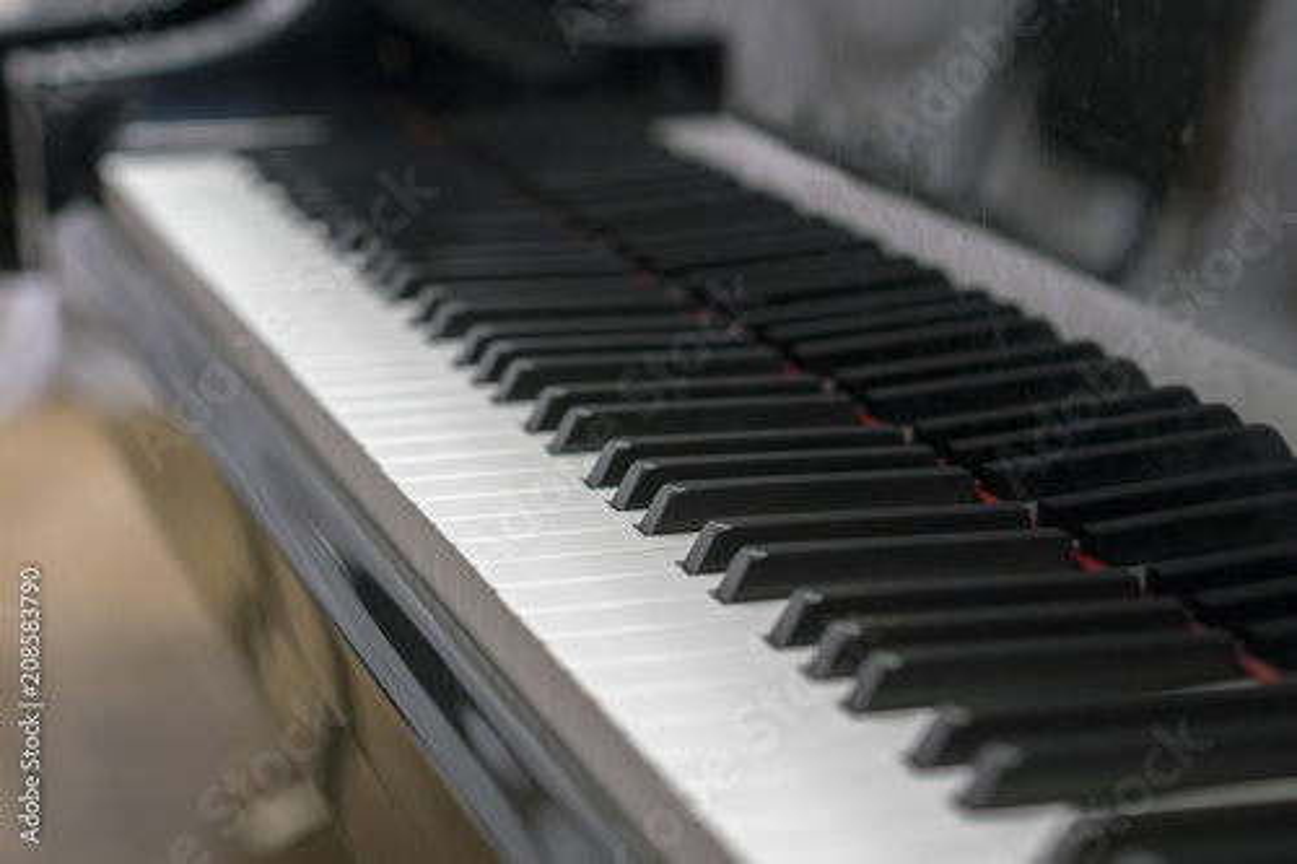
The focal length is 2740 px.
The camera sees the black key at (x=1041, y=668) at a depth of 61.5cm.
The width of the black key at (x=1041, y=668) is 1.2cm.
